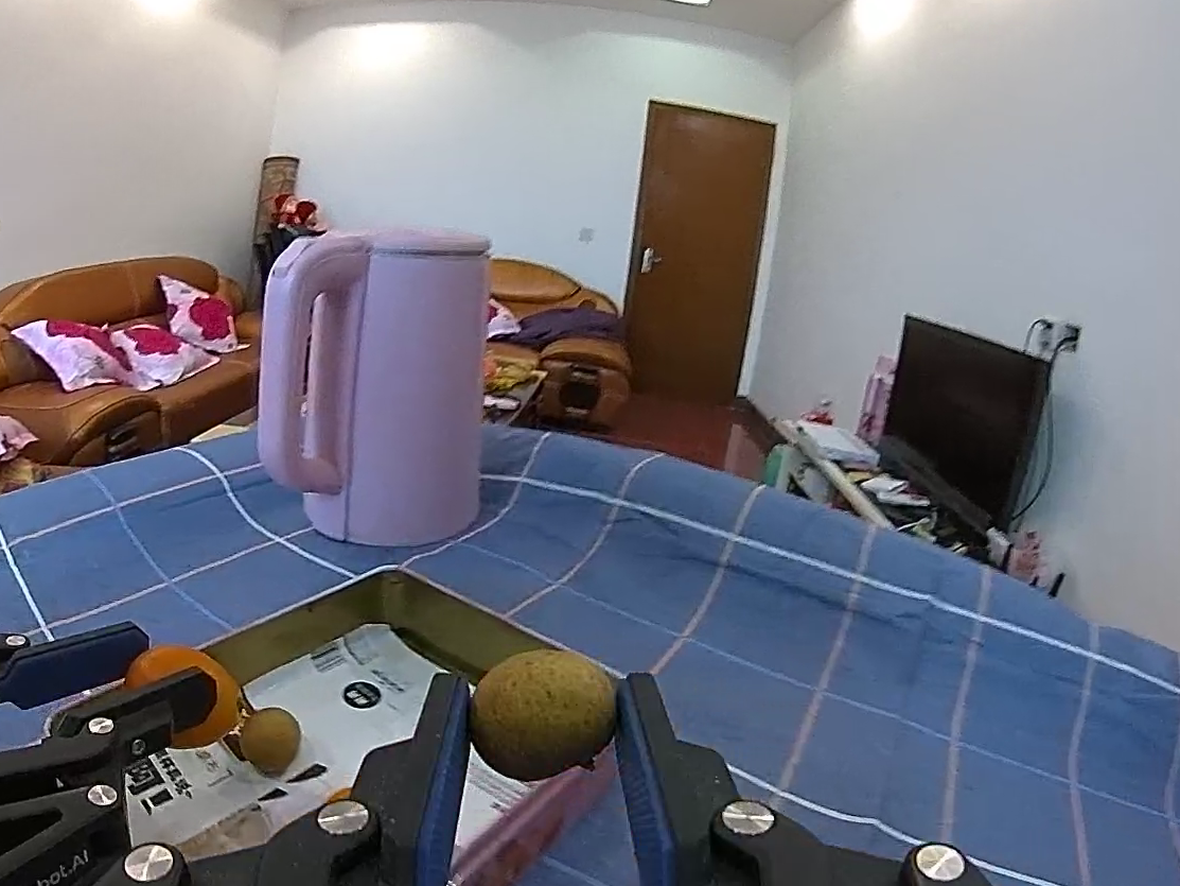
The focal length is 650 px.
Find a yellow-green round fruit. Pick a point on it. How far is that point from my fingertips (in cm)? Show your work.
Where the fingertips would meet: at (542, 702), depth ≈ 12.9 cm
Yellow-green round fruit: at (543, 714), depth ≈ 10.8 cm
Forward = object depth − fingertip depth = 10.8 − 12.9 = -2.1 cm
Right of the fingertips ≈ 0.0 cm
Down from the fingertips ≈ -0.4 cm
Straight-line distance = √(forward² + right² + down²) = √((-2.1)² + 0.0² + (-0.4)²) = 2.1 cm
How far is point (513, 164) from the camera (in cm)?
377.8
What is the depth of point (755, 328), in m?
4.102
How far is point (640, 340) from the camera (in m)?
4.192
